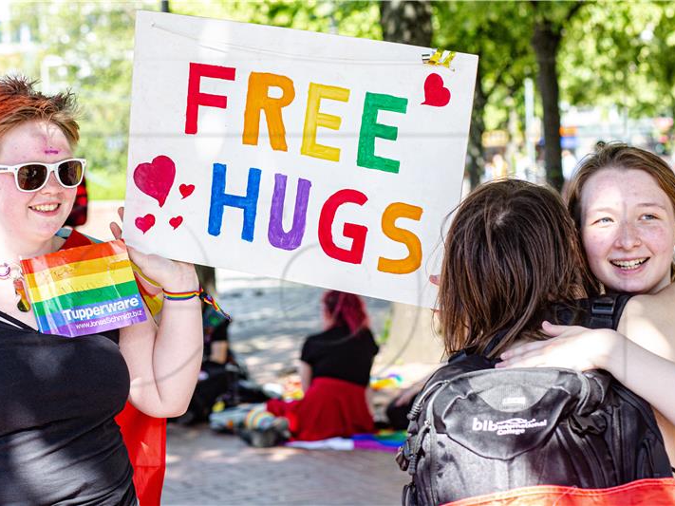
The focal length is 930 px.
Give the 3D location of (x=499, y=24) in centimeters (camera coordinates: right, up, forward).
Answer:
(277, 391, 1601)

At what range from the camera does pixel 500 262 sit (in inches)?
78.1

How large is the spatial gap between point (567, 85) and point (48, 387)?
28191 millimetres

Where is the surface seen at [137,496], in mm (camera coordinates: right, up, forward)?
(-573, -698, 2666)

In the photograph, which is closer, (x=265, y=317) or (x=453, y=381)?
(x=453, y=381)

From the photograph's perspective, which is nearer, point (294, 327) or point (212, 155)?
point (212, 155)

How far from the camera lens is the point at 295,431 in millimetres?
6973

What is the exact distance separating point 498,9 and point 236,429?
7.28 m

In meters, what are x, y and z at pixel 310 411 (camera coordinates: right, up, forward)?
(-0.20, -1.18, 6.93)

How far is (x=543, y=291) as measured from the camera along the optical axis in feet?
6.50

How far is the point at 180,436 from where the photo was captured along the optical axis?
7.20 m

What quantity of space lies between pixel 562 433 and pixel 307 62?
1.34 m

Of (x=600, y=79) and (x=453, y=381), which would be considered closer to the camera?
(x=453, y=381)

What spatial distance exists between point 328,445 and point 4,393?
4.76 meters

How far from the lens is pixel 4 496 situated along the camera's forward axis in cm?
225

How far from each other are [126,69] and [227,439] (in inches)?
1003

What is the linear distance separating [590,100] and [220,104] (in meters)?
29.2

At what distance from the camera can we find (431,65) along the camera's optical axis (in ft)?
8.63

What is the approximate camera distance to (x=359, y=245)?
2.71 m

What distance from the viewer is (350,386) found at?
7.04 m

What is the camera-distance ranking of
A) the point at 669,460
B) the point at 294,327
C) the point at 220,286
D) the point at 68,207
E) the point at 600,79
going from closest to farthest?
1. the point at 669,460
2. the point at 68,207
3. the point at 294,327
4. the point at 220,286
5. the point at 600,79

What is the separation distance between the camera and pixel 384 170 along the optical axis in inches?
106

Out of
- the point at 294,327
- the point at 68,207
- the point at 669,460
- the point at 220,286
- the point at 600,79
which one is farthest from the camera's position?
the point at 600,79
